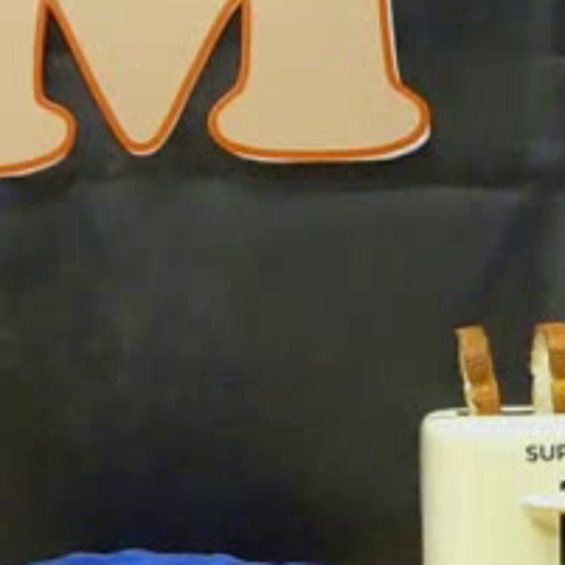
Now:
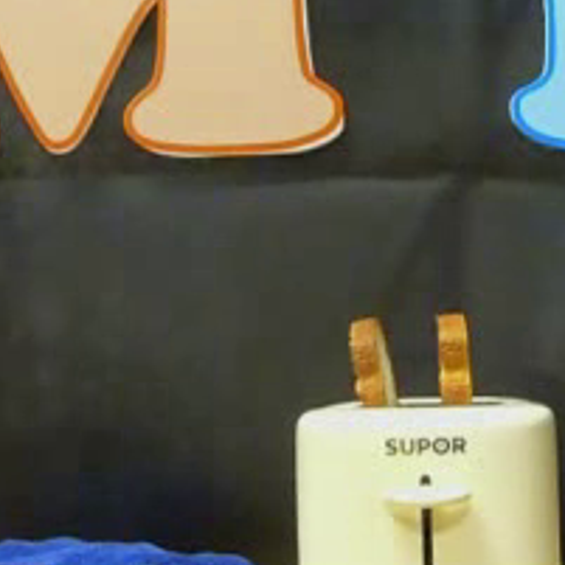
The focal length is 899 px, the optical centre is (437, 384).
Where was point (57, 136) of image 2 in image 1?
[139, 137]
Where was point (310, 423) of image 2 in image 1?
[436, 429]
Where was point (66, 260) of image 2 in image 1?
[145, 264]
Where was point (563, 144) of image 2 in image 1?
out of view
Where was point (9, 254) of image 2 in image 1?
[86, 257]
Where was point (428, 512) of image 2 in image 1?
out of view
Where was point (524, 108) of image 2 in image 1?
out of view
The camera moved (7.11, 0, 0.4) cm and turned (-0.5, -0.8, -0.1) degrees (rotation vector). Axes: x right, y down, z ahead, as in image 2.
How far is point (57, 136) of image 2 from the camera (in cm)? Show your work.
In image 1: (139, 137)
Lens distortion: too large to triangulate
Depth by eye ≈ 59.3 cm
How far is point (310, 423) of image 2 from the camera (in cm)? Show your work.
In image 1: (436, 429)
Lens distortion: too large to triangulate
Depth by eye ≈ 44.2 cm
